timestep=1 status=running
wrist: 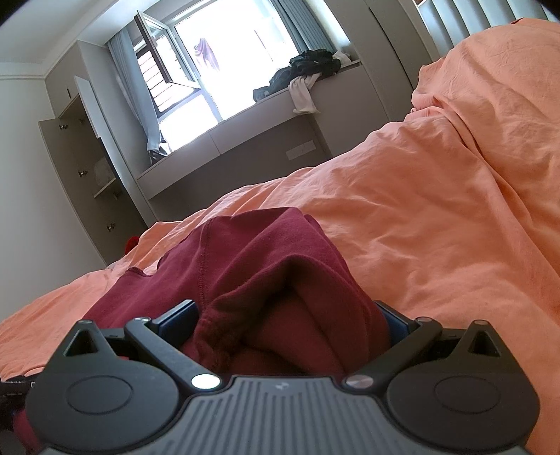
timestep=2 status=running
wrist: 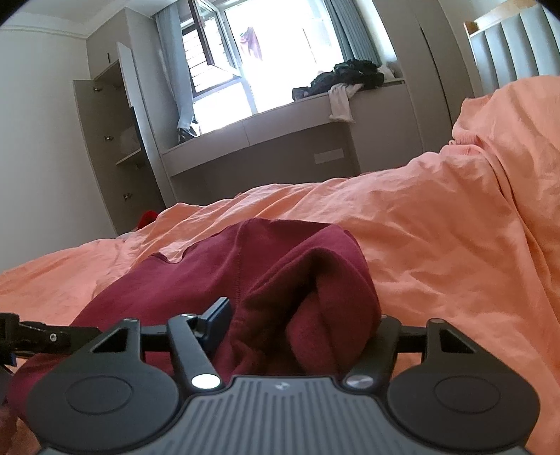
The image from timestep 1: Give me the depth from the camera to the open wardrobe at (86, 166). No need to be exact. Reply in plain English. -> Approximately 1.9 m.
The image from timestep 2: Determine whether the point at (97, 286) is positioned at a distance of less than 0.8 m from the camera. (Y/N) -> Y
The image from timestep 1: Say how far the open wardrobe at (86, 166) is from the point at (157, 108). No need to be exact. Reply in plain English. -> About 0.9 m, straight-line.
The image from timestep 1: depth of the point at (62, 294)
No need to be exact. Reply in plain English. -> That's 0.7 m.
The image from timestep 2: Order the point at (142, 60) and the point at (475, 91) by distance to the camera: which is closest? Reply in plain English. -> The point at (475, 91) is the nearer one.
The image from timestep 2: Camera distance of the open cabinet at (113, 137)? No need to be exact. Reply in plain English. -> It's about 1.9 m away.
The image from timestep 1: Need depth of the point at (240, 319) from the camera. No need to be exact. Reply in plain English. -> 0.1 m.
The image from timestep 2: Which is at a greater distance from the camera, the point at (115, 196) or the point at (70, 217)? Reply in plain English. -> My answer is the point at (115, 196).
